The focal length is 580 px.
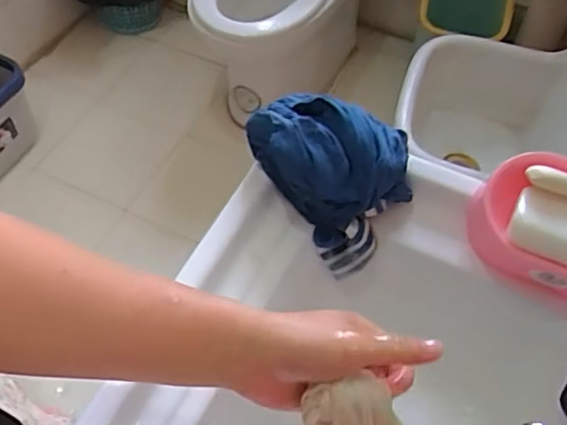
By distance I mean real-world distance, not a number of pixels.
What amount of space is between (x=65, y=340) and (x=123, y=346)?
3.2 cm

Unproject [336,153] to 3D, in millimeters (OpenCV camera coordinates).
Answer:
(48, -53, 524)

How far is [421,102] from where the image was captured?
1.42 meters

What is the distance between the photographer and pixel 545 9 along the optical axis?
1.46 meters

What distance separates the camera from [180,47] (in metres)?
1.91

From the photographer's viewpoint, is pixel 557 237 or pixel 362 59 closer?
pixel 557 237

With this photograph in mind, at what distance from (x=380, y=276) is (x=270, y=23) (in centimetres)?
91.8

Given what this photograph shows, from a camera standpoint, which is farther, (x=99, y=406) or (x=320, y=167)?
(x=320, y=167)

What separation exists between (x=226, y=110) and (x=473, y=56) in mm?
734

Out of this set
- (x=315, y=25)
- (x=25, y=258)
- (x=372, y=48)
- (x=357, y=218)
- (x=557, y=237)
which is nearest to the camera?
(x=25, y=258)

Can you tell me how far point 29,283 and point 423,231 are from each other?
0.39m

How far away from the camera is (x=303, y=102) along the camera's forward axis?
0.56m

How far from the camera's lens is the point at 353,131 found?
0.54 metres

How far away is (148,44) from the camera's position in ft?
6.33

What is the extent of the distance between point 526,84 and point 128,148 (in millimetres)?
1115

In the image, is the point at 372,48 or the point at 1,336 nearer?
the point at 1,336

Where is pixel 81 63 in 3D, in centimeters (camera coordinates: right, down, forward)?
(-65.4, -48.1, 188.9)

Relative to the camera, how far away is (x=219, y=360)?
353 mm

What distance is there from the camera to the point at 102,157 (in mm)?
1767

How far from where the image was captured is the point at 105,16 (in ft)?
6.46

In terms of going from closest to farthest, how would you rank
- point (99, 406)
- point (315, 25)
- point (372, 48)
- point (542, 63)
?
point (99, 406) → point (542, 63) → point (315, 25) → point (372, 48)

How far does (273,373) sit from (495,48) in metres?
1.18

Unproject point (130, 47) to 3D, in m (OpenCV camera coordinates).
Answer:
(-0.508, -0.548, 1.934)
